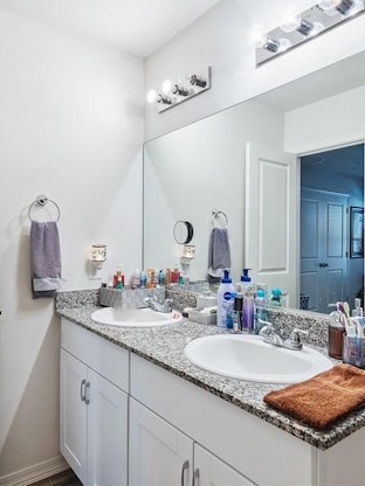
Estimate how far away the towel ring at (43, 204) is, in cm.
195.8
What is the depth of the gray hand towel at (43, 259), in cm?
191.1
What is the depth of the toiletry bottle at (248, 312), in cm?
157.0
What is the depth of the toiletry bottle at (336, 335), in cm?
123.5
